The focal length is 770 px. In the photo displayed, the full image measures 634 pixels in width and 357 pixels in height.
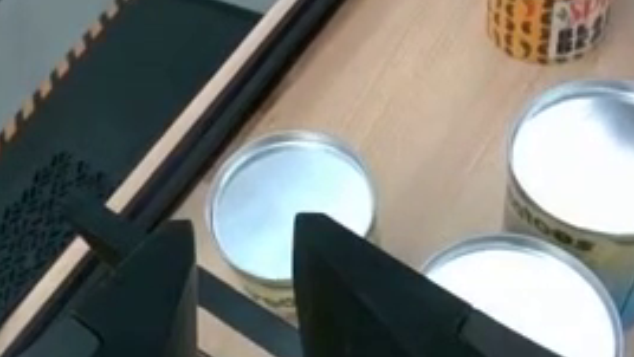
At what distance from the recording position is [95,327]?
2.73 inches

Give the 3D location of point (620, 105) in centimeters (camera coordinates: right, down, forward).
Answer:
(11.4, -2.9, 31.7)

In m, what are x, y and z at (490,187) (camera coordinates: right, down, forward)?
(0.087, 0.004, 0.420)

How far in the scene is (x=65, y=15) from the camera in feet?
5.96

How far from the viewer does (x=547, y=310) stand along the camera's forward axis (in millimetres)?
278

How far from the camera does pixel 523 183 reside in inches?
12.03

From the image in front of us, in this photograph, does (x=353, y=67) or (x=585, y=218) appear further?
(x=353, y=67)

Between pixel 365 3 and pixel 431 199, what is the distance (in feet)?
0.62

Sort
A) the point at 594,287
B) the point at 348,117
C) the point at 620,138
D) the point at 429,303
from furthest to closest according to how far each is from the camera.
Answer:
the point at 348,117 → the point at 620,138 → the point at 594,287 → the point at 429,303

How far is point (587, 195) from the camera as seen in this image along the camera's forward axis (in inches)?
11.77

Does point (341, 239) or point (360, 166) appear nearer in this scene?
point (341, 239)

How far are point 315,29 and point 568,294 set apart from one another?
0.31 m

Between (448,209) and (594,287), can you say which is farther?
(448,209)

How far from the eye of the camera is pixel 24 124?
5.296 feet

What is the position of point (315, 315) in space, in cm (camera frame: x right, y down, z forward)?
(-0.1, 1.6, 9.5)

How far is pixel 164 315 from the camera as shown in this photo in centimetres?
7.3

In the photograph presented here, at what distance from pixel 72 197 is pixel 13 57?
108.1 centimetres

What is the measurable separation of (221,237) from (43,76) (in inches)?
61.17

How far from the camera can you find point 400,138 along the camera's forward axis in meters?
0.45

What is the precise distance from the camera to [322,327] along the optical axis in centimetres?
9.2

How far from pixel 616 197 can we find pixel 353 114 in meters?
0.23

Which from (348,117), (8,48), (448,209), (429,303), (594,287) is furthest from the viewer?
(8,48)

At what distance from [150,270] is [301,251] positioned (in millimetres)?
24
